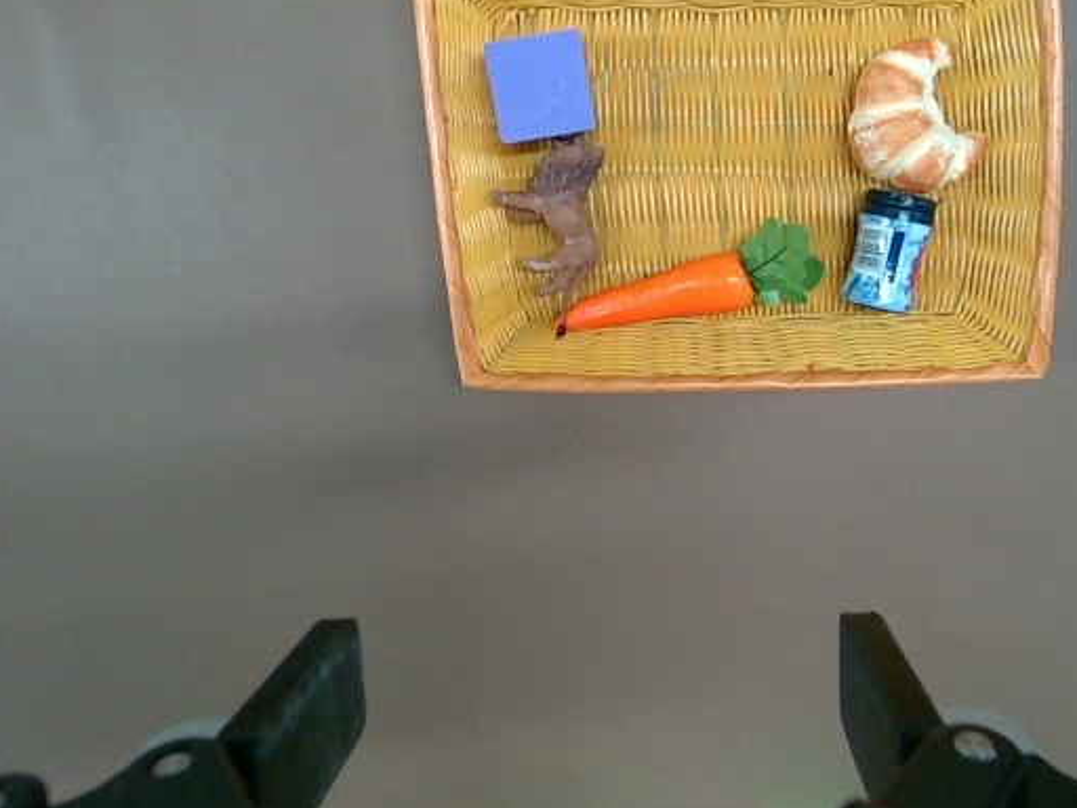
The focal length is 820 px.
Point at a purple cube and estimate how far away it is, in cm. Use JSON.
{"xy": [537, 74], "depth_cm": 49.7}
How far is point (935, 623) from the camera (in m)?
0.606
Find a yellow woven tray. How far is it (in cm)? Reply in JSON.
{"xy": [733, 34], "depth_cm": 54.5}
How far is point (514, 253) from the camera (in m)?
0.572
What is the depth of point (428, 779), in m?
0.637
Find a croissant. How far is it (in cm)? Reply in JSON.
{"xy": [901, 139], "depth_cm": 51.9}
